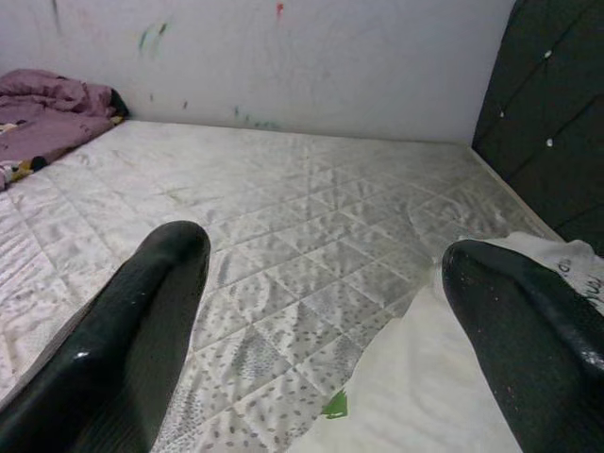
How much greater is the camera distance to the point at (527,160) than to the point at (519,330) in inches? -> 35.4 inches
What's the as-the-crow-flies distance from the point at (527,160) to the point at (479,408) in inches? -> 33.3 inches
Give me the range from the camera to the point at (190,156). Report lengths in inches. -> 43.3 inches
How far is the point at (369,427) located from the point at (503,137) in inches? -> 40.5 inches
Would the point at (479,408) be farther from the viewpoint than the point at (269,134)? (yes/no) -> no
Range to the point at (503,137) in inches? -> 43.2 inches
